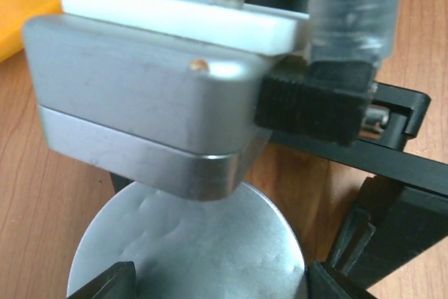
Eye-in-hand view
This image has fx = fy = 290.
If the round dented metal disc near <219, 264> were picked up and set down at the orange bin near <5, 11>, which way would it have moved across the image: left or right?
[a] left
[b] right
a
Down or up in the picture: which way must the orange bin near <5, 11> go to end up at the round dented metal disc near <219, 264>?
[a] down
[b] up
a
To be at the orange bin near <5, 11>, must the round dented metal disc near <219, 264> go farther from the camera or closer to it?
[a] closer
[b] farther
b
